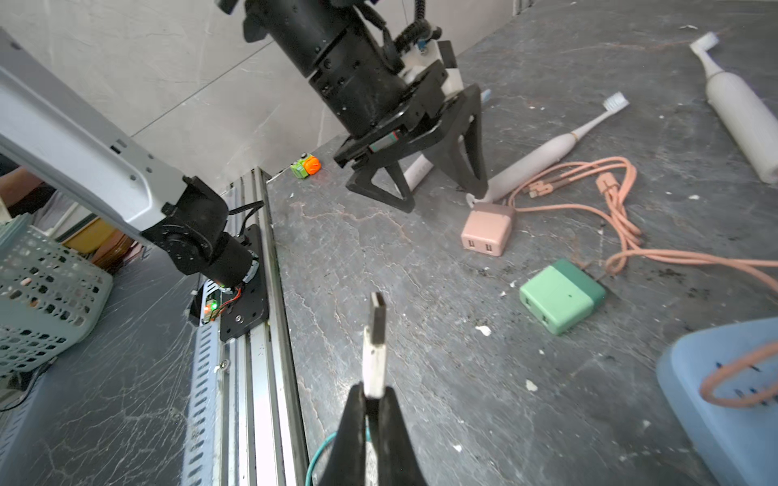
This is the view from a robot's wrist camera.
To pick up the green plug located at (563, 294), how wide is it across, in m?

~0.049m

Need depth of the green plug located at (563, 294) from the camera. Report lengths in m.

~0.212m

